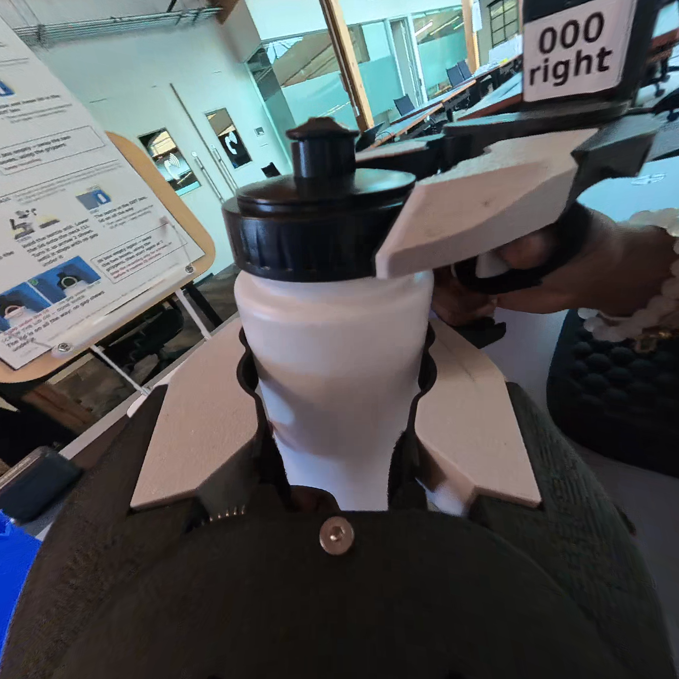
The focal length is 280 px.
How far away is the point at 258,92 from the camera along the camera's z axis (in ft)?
15.877

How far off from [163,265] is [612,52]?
20.07 inches

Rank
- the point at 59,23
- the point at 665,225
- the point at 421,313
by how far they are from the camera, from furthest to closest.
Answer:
the point at 59,23
the point at 665,225
the point at 421,313

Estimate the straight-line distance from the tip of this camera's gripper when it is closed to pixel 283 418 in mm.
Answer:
58

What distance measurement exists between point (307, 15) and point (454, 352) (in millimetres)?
6950

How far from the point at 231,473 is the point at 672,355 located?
0.294 m

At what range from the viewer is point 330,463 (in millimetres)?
111

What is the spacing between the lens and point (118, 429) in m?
0.483

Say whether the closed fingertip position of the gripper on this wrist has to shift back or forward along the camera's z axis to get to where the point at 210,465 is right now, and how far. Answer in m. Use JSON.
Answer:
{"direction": "back", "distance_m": 0.079}

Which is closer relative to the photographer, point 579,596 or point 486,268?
point 579,596

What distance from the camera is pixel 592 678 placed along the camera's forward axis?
0.036m

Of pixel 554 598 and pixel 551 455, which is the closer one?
pixel 554 598

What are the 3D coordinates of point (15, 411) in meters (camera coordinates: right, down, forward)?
(-1.828, 0.406, 1.606)

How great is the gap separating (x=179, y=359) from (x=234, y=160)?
5.233m

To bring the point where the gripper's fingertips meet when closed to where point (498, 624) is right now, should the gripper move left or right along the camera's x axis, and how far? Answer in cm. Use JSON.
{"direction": "right", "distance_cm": 2.3}

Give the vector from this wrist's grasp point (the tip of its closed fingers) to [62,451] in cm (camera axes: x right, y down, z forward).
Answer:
(-48.4, 20.5, 35.5)

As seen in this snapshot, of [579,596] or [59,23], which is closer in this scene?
[579,596]

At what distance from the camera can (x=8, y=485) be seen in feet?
1.171

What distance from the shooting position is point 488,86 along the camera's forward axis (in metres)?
4.353

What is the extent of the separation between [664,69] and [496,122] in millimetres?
3328

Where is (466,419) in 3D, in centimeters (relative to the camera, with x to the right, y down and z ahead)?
(3.4, 2.1, 7.6)

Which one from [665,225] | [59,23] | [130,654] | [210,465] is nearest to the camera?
[130,654]

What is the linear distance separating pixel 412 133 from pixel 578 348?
3.836 meters

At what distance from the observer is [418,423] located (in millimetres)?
74

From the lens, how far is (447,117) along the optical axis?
13.055 ft

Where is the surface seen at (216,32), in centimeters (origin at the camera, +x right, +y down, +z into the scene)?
(-184.6, -461.4, 428.0)

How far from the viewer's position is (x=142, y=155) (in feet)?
1.468
